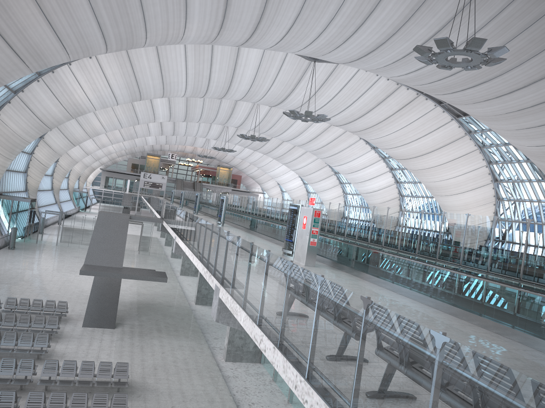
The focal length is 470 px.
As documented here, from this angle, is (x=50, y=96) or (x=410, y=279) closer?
(x=410, y=279)

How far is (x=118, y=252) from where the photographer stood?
893 inches

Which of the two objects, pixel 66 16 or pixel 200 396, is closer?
pixel 200 396

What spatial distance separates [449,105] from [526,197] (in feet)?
41.2

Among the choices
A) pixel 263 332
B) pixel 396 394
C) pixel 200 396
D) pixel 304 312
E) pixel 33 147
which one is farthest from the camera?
pixel 33 147

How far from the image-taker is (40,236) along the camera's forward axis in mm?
46893

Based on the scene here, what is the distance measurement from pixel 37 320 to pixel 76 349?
2.25 m

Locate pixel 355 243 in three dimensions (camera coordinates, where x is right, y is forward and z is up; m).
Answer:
(3.00, 16.99, -1.41)

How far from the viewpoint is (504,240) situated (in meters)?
10.7

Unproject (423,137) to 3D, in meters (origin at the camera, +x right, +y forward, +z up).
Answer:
(15.06, 47.12, 6.61)

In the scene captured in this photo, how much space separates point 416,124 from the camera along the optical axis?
45814 mm

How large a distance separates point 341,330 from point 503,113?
3375cm

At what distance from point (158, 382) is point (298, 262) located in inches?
261

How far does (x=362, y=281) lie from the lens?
12.8 metres

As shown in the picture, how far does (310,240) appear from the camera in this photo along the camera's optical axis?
574 inches

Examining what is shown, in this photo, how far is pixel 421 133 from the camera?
153 ft

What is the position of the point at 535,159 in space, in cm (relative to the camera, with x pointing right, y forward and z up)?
(2098, 3769, 355)

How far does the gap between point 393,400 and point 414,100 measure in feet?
141

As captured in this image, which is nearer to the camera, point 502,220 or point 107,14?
point 502,220

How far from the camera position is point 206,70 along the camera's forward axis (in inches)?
1583

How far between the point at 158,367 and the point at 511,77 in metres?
26.0

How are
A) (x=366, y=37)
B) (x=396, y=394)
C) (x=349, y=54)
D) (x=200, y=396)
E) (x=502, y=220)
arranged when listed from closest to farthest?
(x=396, y=394)
(x=502, y=220)
(x=200, y=396)
(x=366, y=37)
(x=349, y=54)

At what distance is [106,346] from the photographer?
19.4m
